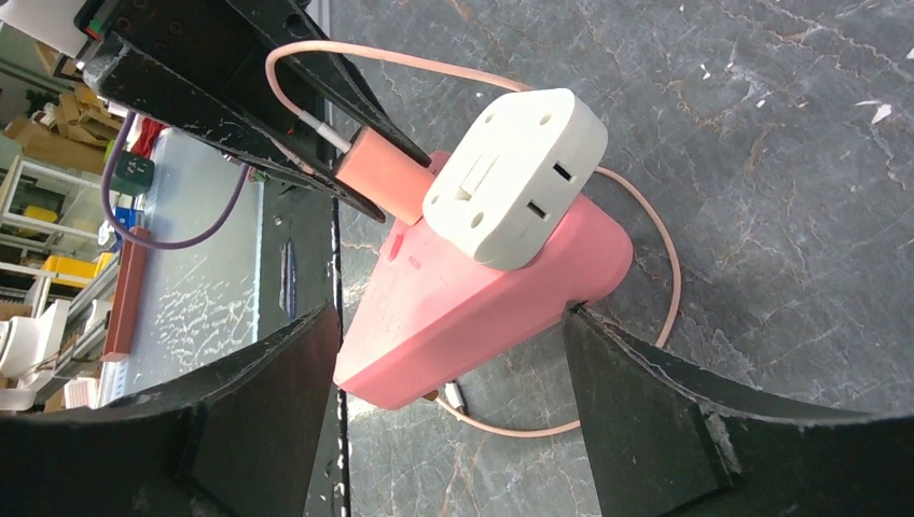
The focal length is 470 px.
Input: vertically in the picture, does the pink socket block at [448, 311] go down or up to reach the white adapter?
Output: Up
Input: Say left or right: where is the gripper relative to the white adapter in the picture?
Output: Left
